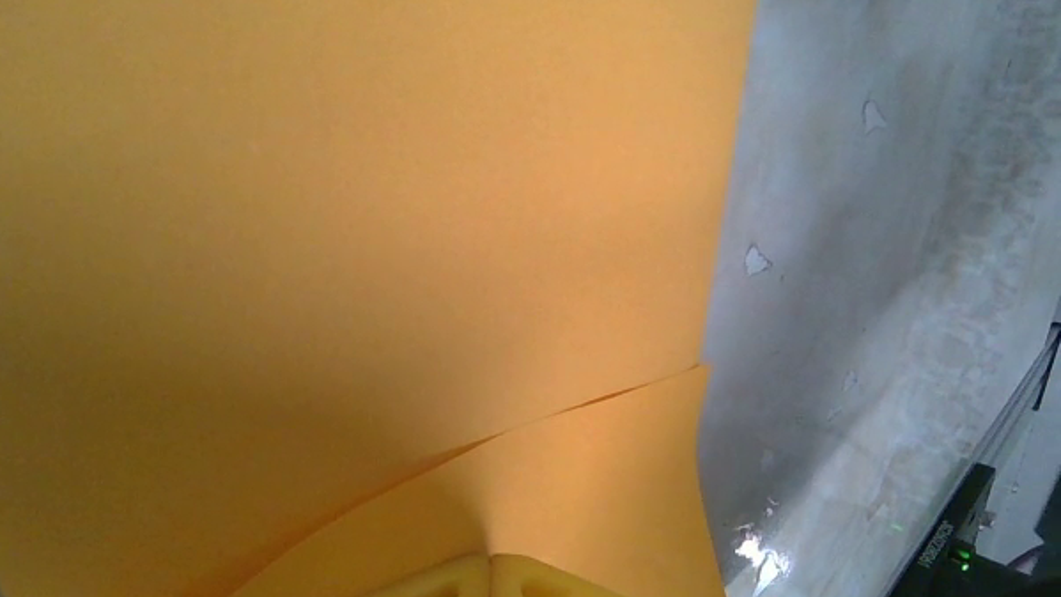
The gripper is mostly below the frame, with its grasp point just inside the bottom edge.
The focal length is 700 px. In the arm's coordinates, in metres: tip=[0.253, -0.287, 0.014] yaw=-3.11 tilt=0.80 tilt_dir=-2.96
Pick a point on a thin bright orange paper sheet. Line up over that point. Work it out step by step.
Thin bright orange paper sheet: at (326, 195)
Where the gripper would land: (482, 585)
Gap right in the picture ≈ -0.020 m
Gap up in the picture ≈ 0.055 m
Picture right, in the arm's axes = (cos(yaw), sin(yaw)) = (cos(-3.11), sin(-3.11)) = (-1.000, -0.032)
Picture up, in the arm's axes = (-sin(yaw), cos(yaw)) = (0.032, -1.000)
Move = gap right × picture right + gap up × picture up = -0.020 × (-1.000, -0.032) + 0.055 × (0.032, -1.000) = (0.022, -0.054) m
Goal = tip + move = (0.253, -0.287) + (0.022, -0.054) = (0.275, -0.341) m
Length of the move = √(0.022² + (-0.054)²) = 0.058 m
Lined up to begin with (within 0.02 m)? 0.058 ≥ 0.02, so no
